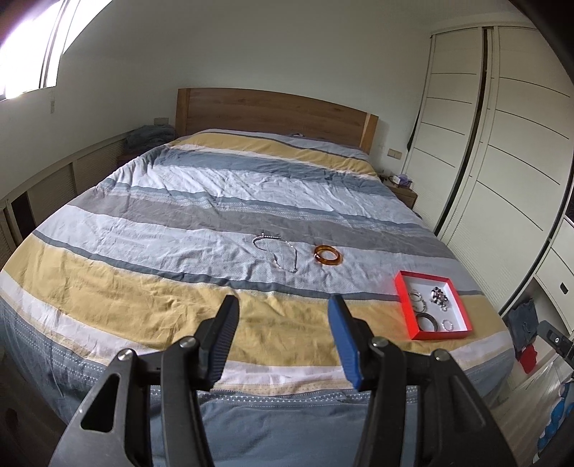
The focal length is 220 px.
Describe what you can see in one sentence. Past two black gripper fingers, I see a bedroom with a large bed covered in a striped spread, on which lie a thin pale loop, a brown ring and a red-rimmed tray holding small items.
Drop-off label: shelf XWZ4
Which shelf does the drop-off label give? The drop-off label gives shelf XWZ4.
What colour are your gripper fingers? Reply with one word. Black
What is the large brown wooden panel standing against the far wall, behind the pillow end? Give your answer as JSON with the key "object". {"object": "headboard"}
The striped bed at (150, 287) is how far from the camera (millimetres)? Roughly is fine. Depth: 401 mm.
